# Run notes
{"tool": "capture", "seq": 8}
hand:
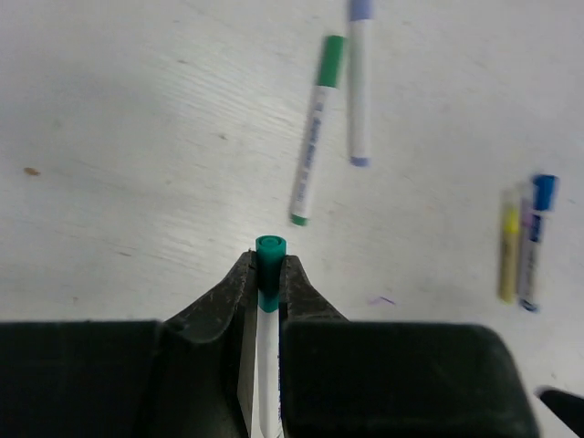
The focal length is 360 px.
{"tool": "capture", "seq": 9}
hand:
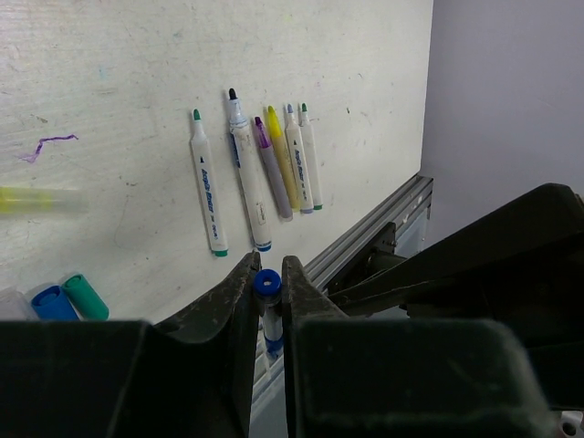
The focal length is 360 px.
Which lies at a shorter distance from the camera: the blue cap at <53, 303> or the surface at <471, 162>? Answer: blue cap at <53, 303>
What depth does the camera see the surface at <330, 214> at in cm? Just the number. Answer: 42.7
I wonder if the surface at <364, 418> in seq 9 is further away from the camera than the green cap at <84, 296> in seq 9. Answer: nope
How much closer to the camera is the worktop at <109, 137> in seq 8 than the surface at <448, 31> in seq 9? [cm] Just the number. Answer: 38.4
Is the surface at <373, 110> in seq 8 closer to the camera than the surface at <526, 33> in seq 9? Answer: yep
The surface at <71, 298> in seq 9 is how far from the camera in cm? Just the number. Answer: 19.6
